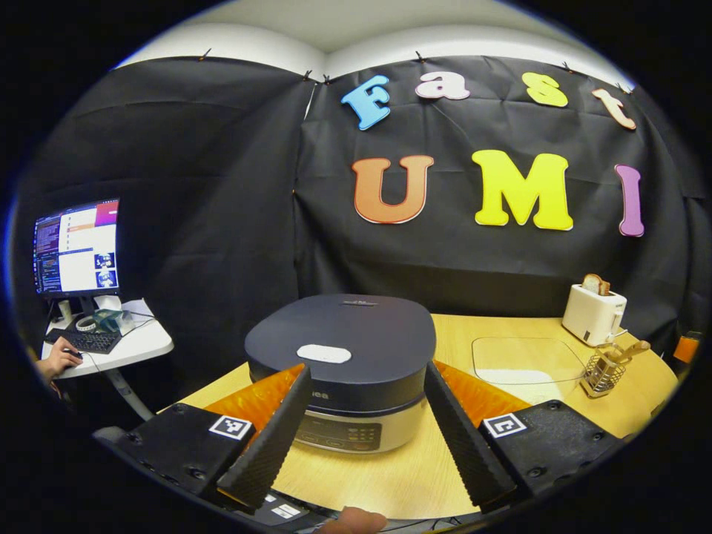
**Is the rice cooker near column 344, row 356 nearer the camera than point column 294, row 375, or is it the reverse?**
Point column 294, row 375.

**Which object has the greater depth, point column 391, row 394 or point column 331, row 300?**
Point column 331, row 300.

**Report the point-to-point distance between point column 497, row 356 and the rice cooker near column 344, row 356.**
16.0 inches.

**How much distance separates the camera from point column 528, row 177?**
20.8 inches.

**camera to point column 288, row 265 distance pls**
37.4 inches.

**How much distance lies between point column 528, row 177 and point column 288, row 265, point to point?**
37.6 inches.

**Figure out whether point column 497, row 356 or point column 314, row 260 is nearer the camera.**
Point column 497, row 356.

